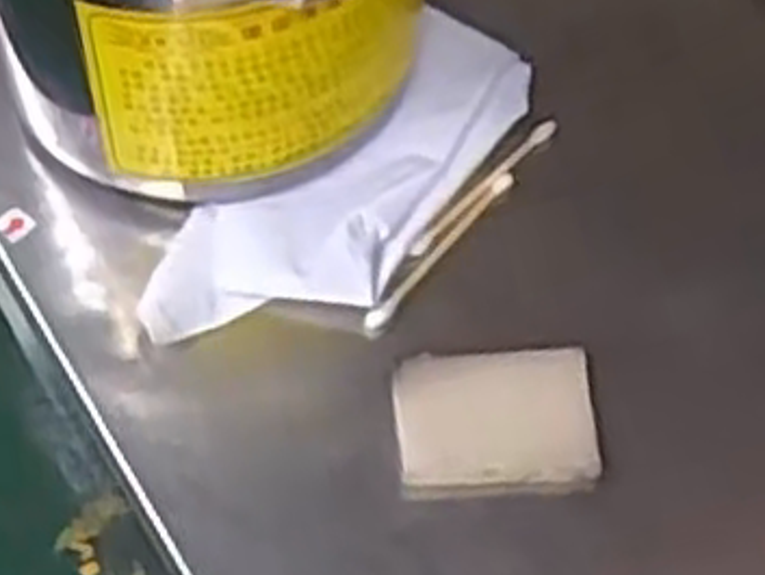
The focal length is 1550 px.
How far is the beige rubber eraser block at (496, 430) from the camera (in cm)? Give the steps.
Opposite edges: (393, 421), (597, 422)
Physical span: about 5.7 cm
Span in pixels = sqrt((597 - 393)^2 + (422 - 421)^2) = 204 px
Distance from the camera = focal length * physical span / span in pixels = 1550 * 5.7 / 204 = 43.3 cm
